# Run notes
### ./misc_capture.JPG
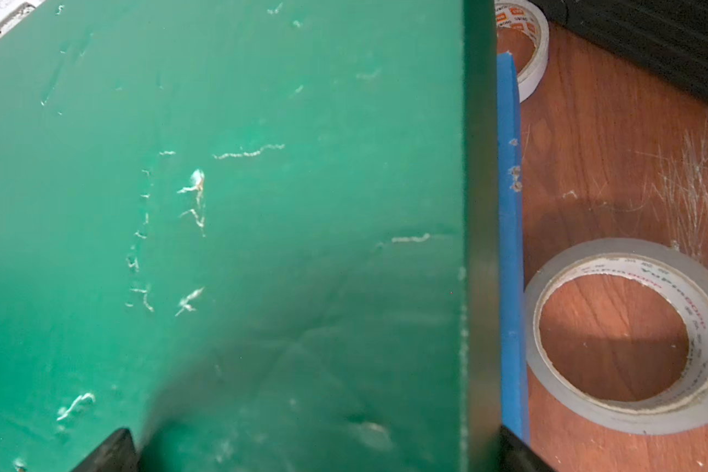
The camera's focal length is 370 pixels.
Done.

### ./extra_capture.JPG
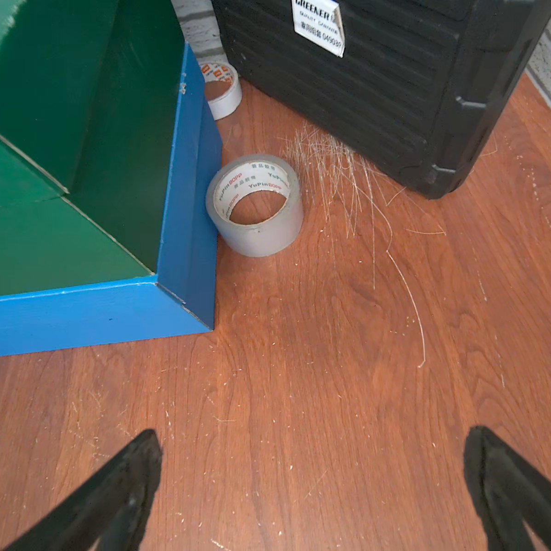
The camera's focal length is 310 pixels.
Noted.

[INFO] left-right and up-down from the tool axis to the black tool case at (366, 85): Right 2 inches and up 4 inches.
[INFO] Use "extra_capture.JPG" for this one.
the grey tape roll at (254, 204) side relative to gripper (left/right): Left.
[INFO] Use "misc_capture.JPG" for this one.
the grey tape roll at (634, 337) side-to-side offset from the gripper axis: Right 8 inches.
